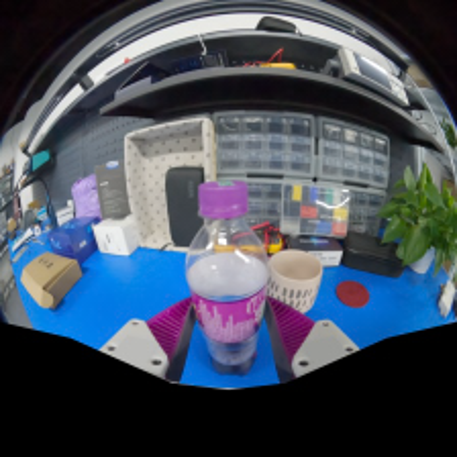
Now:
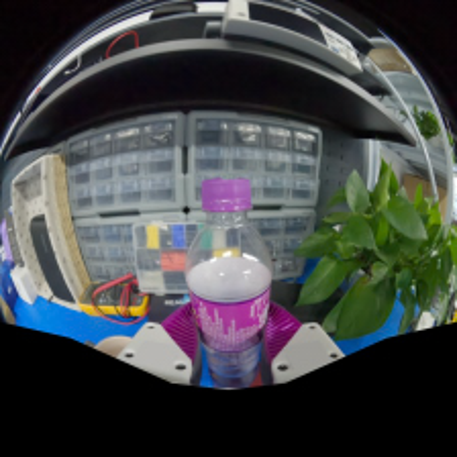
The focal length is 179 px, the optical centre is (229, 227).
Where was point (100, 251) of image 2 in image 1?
hidden
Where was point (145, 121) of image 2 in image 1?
[289, 115]
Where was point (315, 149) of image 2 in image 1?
[386, 150]
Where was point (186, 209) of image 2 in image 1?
[315, 178]
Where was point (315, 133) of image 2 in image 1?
[385, 140]
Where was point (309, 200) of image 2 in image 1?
[383, 184]
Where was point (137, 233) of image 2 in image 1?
[285, 189]
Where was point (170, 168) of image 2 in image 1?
[307, 150]
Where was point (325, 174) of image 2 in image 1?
[389, 170]
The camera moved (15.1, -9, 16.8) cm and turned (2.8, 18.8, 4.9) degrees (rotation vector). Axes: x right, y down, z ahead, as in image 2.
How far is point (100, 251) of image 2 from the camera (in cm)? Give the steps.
Match in image 1: hidden, so can't triangulate
Depth by eye ≈ 32.7 cm
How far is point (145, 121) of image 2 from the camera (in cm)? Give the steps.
Match in image 1: (289, 115)
Lens distortion: too large to triangulate
Depth by eye ≈ 25.2 cm
